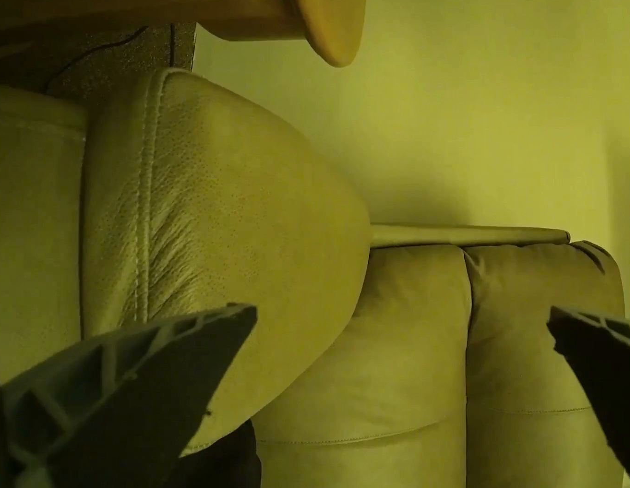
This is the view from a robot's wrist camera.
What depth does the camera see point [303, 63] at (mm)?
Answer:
1289 mm
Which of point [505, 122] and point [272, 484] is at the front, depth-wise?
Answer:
point [272, 484]
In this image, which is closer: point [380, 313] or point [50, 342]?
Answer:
point [50, 342]
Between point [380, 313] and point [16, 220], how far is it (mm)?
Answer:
489 mm
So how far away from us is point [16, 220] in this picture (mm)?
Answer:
182 mm
